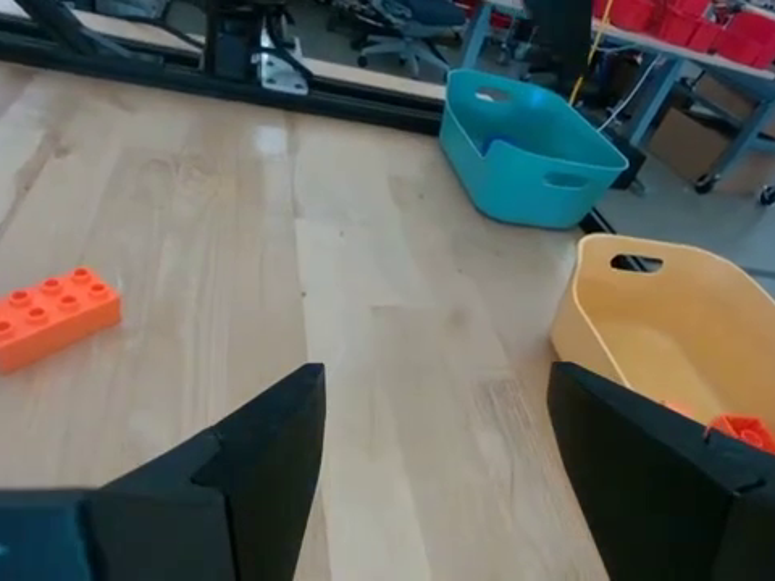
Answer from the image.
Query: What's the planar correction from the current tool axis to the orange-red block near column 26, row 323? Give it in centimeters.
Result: 18.9 centimetres left and 4.9 centimetres down.
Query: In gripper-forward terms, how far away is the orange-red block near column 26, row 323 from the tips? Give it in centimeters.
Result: 13.8 centimetres.
